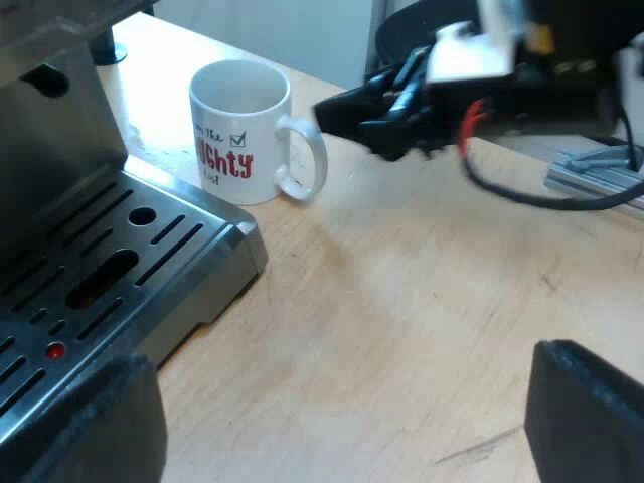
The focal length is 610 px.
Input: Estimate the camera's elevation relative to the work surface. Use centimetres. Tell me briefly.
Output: It's 36.2 cm up.
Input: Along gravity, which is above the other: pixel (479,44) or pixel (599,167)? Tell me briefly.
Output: It's pixel (479,44).
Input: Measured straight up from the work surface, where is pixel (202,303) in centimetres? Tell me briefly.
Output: Its height is 3.4 cm.
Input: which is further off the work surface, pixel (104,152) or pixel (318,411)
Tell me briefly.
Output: It's pixel (104,152).
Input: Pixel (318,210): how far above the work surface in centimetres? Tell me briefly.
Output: Its height is 0.0 cm.
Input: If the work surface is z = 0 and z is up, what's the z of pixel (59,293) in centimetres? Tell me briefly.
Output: It's 5.6 cm up.
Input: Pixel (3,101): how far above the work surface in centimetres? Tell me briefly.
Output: It's 14.4 cm up.
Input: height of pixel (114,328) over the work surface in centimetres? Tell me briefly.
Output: It's 5.6 cm up.
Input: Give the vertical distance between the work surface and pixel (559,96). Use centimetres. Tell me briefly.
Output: It's 17.8 cm up.
